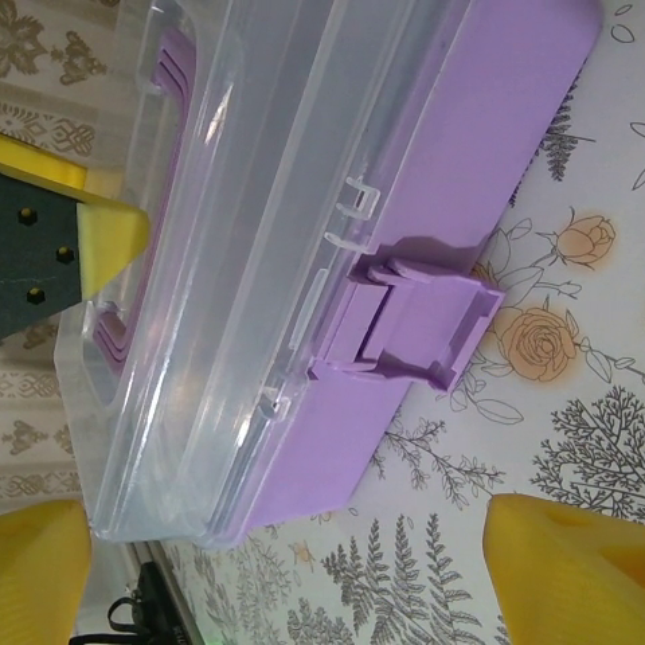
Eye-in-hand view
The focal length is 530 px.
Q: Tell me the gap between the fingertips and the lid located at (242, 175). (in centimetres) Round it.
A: Around 10 cm, I'd say.
